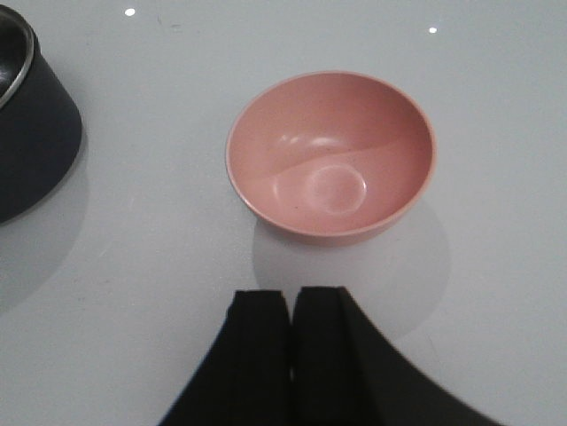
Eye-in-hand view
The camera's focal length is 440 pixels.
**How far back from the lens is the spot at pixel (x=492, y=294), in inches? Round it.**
11 inches

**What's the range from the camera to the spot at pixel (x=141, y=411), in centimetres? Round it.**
26 centimetres

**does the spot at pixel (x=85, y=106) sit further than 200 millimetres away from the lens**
yes

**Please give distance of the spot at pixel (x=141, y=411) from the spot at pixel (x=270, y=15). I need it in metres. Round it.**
0.38 metres

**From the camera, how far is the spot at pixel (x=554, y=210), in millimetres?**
305 millimetres

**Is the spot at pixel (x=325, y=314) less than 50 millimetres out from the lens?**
no

